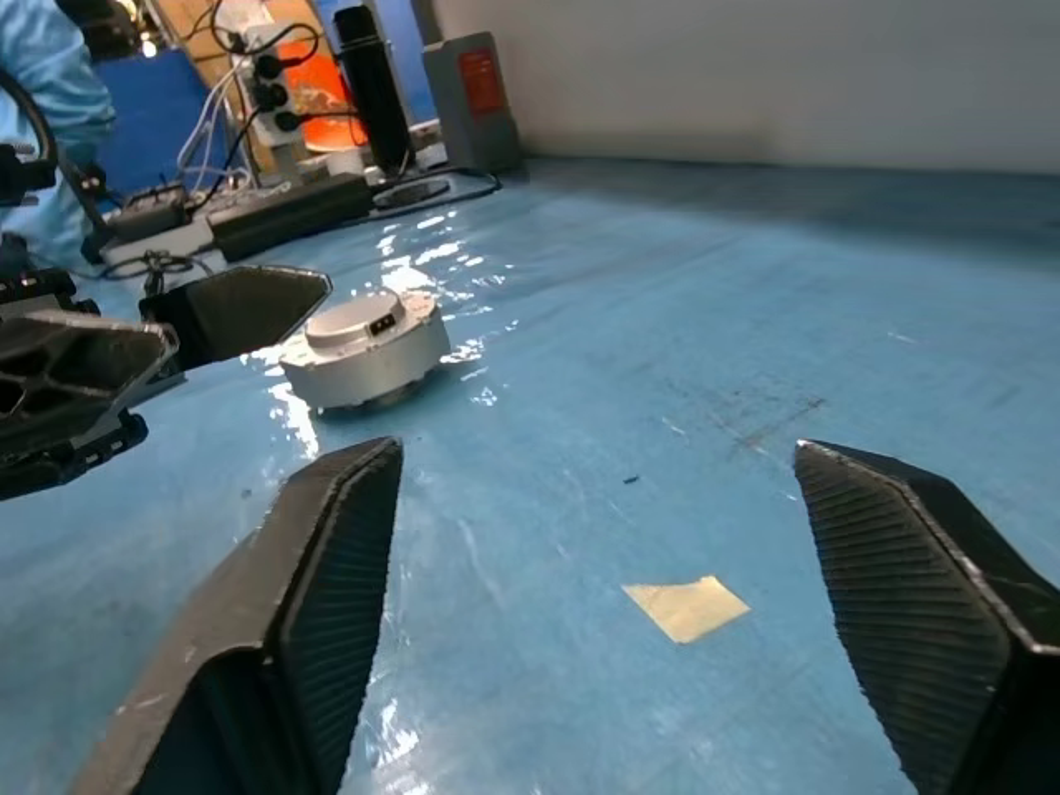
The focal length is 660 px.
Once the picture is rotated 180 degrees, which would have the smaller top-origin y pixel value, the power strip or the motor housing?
the motor housing
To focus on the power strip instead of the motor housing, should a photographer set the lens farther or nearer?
farther
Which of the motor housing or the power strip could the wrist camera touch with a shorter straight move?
the motor housing
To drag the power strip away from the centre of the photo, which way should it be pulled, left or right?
left
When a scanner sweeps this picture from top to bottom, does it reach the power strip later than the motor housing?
no
